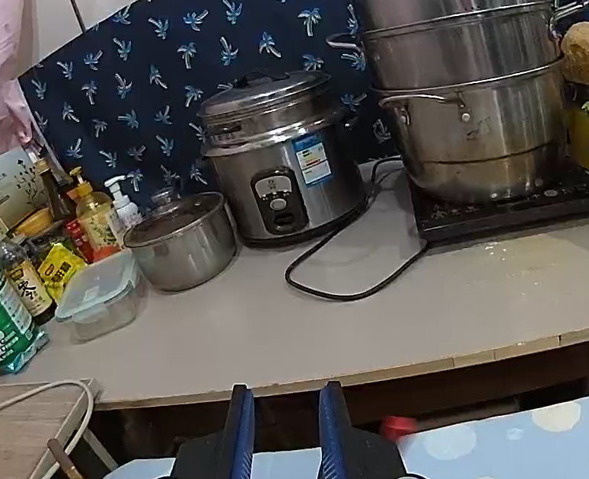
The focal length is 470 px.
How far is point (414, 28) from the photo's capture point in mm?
524

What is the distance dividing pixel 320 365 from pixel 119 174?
828 mm

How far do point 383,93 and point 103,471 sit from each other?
675 millimetres

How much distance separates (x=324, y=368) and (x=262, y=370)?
0.08m

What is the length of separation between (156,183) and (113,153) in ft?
0.43

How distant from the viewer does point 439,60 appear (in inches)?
20.84

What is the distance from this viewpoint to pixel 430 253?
630 millimetres

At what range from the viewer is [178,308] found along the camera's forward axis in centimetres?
71.7

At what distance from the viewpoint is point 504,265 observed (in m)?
0.55

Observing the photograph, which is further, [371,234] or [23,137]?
[23,137]

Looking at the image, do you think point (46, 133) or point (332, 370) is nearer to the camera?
point (332, 370)

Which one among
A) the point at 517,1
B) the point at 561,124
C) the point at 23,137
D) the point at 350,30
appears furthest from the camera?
the point at 23,137

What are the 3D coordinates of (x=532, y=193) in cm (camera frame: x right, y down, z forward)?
(32.7, -7.0, 59.1)

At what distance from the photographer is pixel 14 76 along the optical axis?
3.240 ft

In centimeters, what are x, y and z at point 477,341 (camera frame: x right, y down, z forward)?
(18.8, 10.1, 44.9)

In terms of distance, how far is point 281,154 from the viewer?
705 millimetres

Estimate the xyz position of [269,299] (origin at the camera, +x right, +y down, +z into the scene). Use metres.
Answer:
(-0.036, 0.084, 0.656)

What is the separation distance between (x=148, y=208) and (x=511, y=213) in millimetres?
841

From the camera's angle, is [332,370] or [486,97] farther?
[486,97]

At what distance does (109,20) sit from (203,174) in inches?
16.79

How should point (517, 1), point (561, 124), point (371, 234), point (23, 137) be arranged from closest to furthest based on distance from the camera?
point (517, 1) < point (561, 124) < point (371, 234) < point (23, 137)

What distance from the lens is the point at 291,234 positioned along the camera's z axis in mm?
759

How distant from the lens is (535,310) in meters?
0.46
